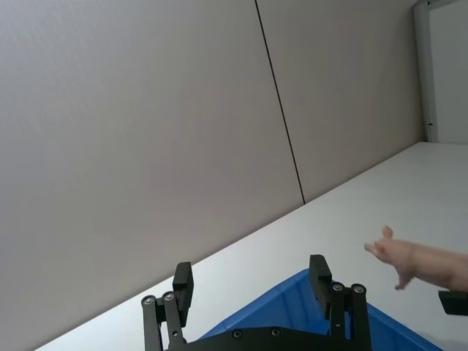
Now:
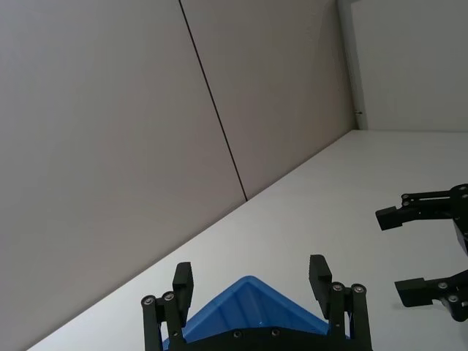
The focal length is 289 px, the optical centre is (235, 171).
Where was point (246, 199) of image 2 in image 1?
[304, 202]
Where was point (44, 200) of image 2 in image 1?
[128, 182]
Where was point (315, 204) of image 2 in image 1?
[377, 212]
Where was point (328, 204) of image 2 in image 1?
[391, 213]
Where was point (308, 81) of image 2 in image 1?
[376, 89]
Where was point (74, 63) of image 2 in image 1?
[163, 63]
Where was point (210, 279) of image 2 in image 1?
[267, 272]
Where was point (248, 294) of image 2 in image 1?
[310, 286]
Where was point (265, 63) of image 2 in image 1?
[334, 69]
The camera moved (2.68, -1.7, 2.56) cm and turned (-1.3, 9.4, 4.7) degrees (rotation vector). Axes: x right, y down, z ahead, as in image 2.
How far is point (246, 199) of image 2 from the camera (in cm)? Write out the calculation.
In image 1: (304, 202)
Lens distortion: small
Without the rotation = (304, 202) rotated by (1.3, -9.4, -4.7) degrees = (257, 191)
Parallax in x = 257 - 246 = 11 px
Pixels from centre = 257 - 235 = 22 px
Depth = (focal length * move right - pixels from centre * move ahead) / parallax = (289 * 2.68 - 22 * 2.56) / 11 = (774.52 - 56.32) / 11 = 718.2 / 11 = 65.3 cm
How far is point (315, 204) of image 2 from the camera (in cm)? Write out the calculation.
In image 1: (377, 212)
Lens distortion: small
Without the rotation = (377, 212) rotated by (1.3, -9.4, -4.7) degrees = (324, 194)
Parallax in y = 194 - 204 = -10 px
Pixels from centre = 194 - 171 = 23 px
Depth = (focal length * move down - pixels from centre * move ahead) / parallax = (289 * (-1.7) - 23 * 2.56) / (-10) = (-491.3 - 58.88) / (-10) = -550.18 / (-10) = 55.0 cm
